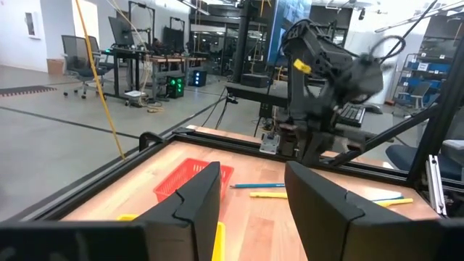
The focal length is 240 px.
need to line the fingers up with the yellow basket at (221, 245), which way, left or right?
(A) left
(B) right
A

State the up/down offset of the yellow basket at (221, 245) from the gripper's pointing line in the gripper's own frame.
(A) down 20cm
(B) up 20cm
A

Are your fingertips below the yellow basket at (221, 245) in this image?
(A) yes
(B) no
B

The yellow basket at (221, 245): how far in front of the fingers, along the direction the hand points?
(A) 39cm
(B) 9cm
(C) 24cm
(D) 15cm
D

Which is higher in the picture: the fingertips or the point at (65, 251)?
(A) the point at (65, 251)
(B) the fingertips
B

